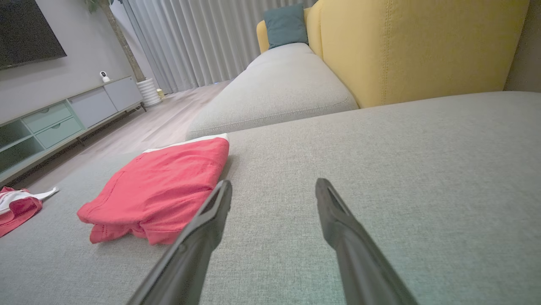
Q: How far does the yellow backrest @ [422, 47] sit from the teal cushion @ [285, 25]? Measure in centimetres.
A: approx 233.3 cm
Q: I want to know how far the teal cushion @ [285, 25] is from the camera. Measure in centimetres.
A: I'd estimate 230.9 cm.
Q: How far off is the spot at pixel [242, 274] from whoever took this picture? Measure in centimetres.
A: Around 16.8 cm.
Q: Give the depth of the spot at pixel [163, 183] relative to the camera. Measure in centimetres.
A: Looks like 24.0 cm.
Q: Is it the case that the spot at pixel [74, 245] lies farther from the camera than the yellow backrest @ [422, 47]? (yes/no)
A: no
